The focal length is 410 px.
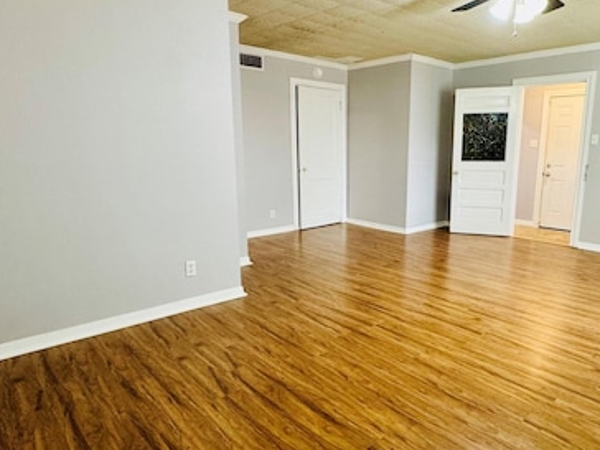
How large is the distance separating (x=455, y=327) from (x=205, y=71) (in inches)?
103

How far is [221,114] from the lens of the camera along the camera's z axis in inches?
131

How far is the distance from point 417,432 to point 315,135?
16.2ft

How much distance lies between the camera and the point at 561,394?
1.97 m

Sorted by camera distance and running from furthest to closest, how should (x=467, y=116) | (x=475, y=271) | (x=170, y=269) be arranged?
(x=467, y=116) > (x=475, y=271) > (x=170, y=269)

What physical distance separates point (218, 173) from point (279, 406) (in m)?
1.92

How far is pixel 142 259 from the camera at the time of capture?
3153mm

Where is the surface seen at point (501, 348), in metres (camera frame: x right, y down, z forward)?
(1.31, 0.80, 2.47)

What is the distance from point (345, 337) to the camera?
110 inches

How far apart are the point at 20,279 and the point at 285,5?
2908mm

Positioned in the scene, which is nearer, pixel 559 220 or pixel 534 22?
pixel 534 22

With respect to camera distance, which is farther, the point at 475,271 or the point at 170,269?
the point at 475,271

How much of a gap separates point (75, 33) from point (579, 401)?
3520mm

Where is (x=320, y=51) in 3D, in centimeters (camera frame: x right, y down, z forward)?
(33, -228, 551)

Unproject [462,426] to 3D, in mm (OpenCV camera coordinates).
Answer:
(772, 944, 1826)

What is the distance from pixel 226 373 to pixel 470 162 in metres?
4.61

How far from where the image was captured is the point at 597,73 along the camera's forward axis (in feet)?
14.4

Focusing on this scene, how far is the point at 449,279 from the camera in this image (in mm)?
3829

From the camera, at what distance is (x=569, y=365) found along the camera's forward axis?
2.23m

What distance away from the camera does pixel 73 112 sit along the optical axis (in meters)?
2.78

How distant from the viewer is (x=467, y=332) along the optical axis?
2.73m

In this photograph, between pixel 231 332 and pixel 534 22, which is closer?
pixel 231 332

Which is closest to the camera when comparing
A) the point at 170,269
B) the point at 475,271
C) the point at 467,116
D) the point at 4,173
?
the point at 4,173
